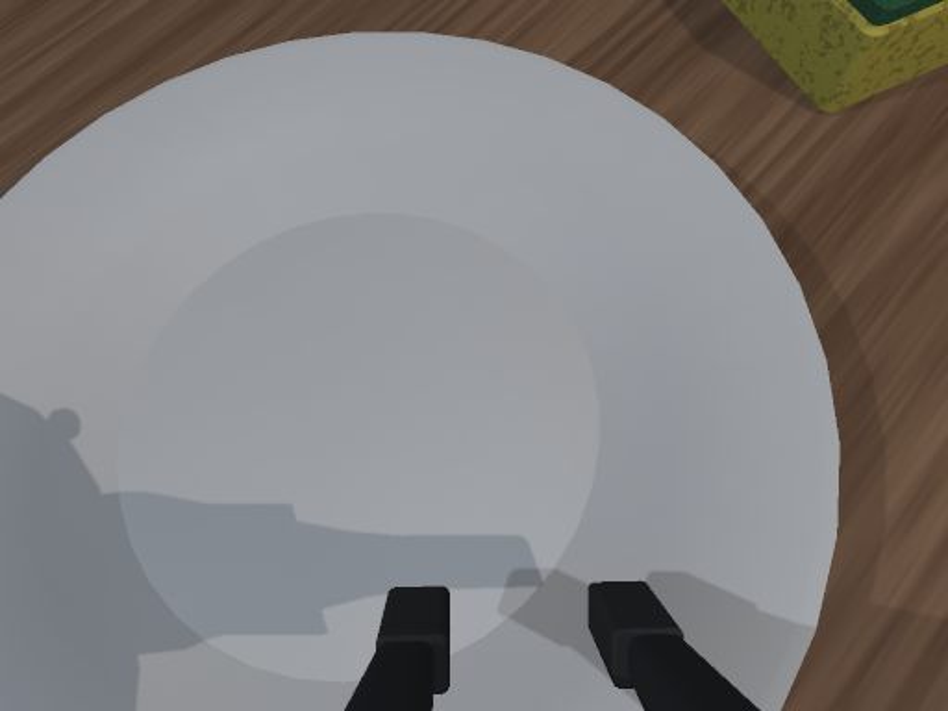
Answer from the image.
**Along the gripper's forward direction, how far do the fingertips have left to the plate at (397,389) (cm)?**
roughly 4.1 cm

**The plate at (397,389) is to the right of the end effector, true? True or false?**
false

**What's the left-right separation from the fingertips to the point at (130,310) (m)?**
0.087 m to the left

